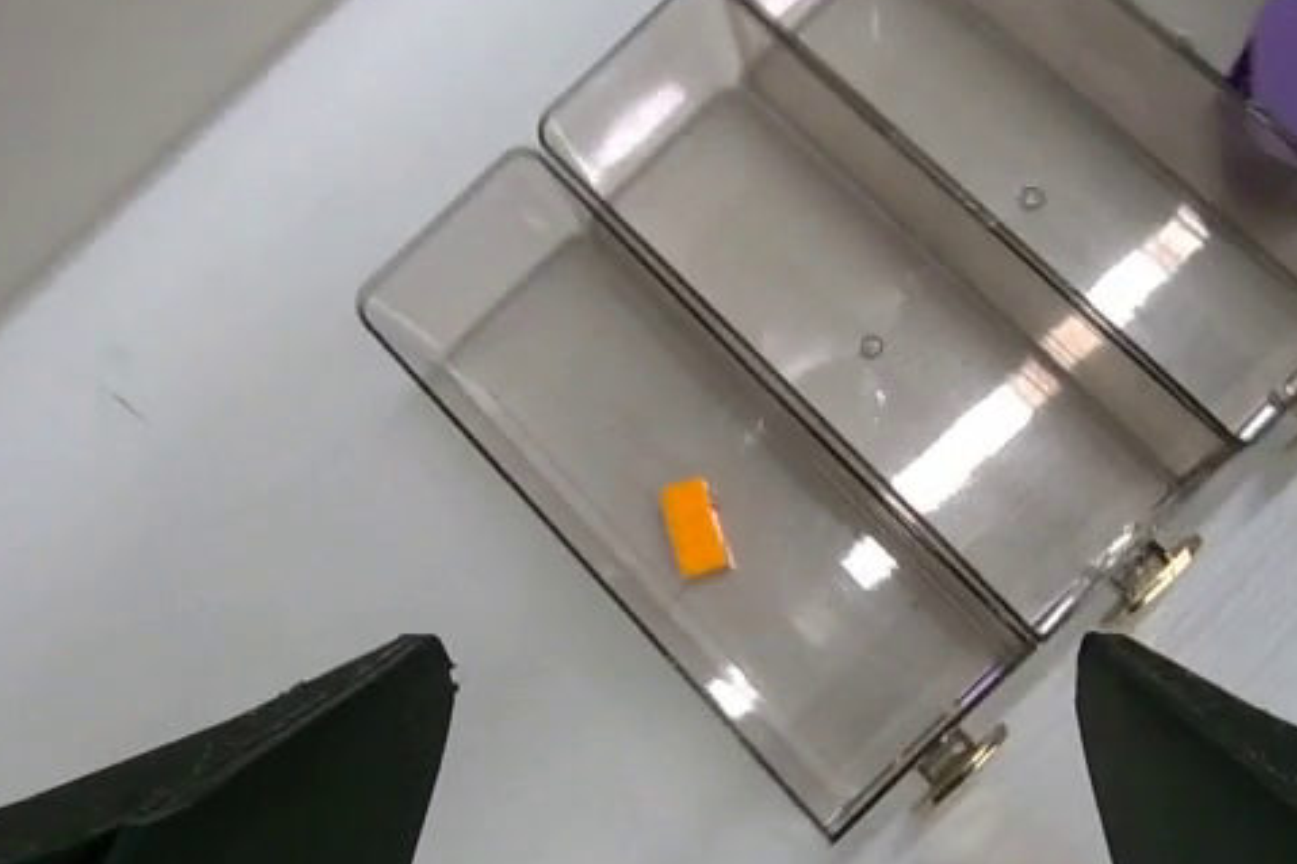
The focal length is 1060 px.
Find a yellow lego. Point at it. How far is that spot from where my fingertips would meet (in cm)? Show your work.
Where the fingertips would meet: pixel (754, 656), depth ≈ 14.9 cm
Yellow lego: pixel (689, 510), depth ≈ 36.4 cm
Ahead = object depth - fingertip depth = 36.4 - 14.9 = 21.5 cm
Right of the fingertips ≈ -3.1 cm
Down from the fingertips ≈ -2.7 cm
Distance = √(ahead² + right² + down²) = √(21.5² + (-3.1)² + (-2.7)²) = 21.9 cm
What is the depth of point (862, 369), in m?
0.375
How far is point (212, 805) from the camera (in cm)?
9.2
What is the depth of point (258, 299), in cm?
40.7
